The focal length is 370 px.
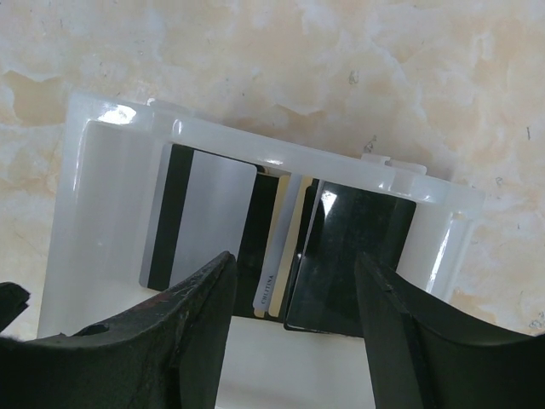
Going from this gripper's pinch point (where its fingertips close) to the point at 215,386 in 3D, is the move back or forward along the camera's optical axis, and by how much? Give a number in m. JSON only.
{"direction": "back", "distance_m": 0.031}

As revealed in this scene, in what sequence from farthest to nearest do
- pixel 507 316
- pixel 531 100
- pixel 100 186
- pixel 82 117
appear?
pixel 507 316 → pixel 531 100 → pixel 100 186 → pixel 82 117

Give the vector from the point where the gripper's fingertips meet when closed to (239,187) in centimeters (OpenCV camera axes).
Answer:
(-2.8, -3.1, 5.7)

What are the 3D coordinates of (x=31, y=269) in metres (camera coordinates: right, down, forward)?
(-0.146, 0.040, 0.237)

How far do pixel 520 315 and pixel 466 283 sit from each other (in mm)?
42

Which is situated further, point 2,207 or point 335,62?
point 2,207

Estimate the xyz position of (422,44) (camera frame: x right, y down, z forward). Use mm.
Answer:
(83, -88, 195)

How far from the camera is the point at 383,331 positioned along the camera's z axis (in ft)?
0.328

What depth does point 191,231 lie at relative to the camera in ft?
0.701

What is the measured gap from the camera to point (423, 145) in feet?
0.668

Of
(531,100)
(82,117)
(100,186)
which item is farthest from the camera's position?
(531,100)

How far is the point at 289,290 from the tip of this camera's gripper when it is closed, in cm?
6.6

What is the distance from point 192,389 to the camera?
0.093 metres

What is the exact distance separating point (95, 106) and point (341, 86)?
0.125 m

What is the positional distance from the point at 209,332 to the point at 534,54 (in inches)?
8.60

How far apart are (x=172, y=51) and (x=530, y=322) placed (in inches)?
10.54

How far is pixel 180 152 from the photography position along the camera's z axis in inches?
8.14

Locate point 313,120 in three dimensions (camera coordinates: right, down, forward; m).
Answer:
(0.024, -0.047, 0.207)

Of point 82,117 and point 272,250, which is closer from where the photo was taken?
point 82,117

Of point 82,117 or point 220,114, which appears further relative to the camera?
point 220,114

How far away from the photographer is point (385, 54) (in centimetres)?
19.8

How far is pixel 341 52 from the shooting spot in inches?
7.86

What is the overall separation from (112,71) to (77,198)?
0.101 m

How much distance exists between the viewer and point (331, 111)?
0.205 m

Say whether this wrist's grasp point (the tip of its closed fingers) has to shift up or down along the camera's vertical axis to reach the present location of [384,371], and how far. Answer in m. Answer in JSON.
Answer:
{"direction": "down", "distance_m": 0.025}

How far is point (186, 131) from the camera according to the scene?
136 millimetres

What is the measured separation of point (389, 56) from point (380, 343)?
0.516ft
